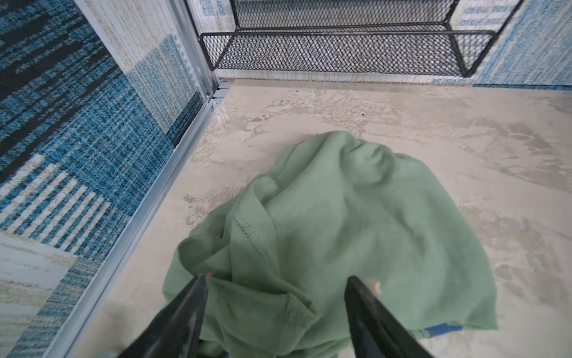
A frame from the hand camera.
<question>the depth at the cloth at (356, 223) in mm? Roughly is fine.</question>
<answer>About 158 millimeters.</answer>
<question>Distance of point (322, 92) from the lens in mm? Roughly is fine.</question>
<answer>Approximately 367 millimeters.</answer>
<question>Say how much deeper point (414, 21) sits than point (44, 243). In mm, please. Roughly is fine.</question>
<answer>My estimate is 71 millimeters.</answer>
